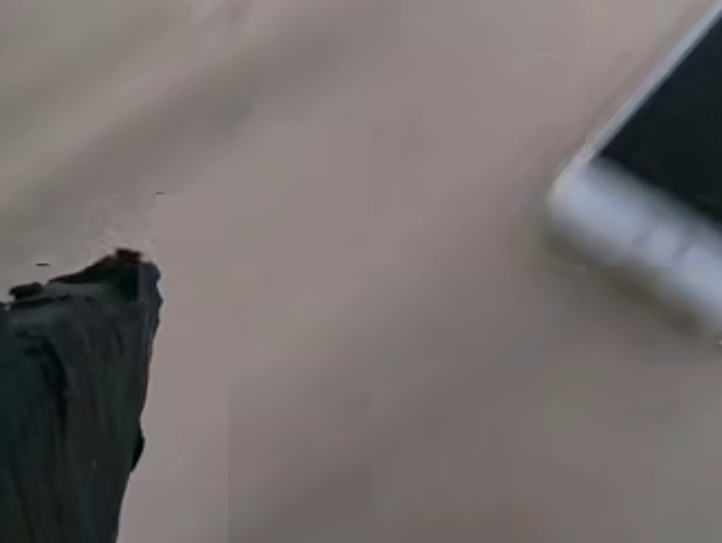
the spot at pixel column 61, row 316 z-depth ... 8 centimeters
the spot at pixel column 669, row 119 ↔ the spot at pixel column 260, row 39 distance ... 10 centimeters
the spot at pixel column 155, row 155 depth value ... 21 centimeters
